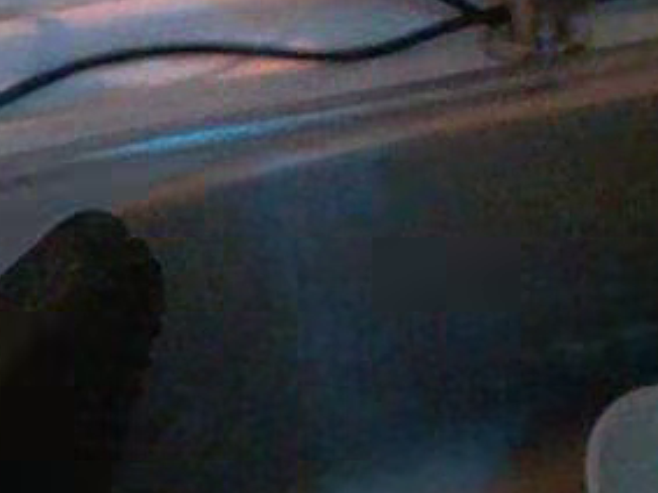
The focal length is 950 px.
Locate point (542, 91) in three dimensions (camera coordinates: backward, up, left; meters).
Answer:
(-0.360, 0.060, -0.082)

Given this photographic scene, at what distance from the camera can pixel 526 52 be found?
383 mm

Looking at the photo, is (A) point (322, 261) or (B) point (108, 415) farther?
(A) point (322, 261)

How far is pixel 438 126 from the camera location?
34.7cm

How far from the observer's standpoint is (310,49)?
398 millimetres

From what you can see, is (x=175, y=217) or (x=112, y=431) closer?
(x=112, y=431)

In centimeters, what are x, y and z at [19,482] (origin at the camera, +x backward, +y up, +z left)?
(-7.3, -1.8, 2.3)

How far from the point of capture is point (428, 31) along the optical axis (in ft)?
1.322

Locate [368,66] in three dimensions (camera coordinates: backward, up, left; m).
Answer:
(-0.392, 0.076, -0.016)

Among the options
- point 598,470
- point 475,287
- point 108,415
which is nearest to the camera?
point 108,415

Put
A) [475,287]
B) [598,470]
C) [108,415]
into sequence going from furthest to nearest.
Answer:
1. [475,287]
2. [598,470]
3. [108,415]

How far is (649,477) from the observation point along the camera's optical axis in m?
0.316

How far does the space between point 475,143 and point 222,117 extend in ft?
0.314

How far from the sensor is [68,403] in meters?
0.081

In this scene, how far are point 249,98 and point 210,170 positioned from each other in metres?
0.058

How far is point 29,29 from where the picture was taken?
0.383m

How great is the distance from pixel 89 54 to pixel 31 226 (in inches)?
4.47

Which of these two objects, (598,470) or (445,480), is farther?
(445,480)

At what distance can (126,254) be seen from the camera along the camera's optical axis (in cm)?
9.7

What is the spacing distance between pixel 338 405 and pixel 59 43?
0.605ft

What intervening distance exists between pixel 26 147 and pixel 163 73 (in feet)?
0.226

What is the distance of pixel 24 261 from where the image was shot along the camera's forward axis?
91 millimetres

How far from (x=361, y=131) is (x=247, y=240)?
0.190ft
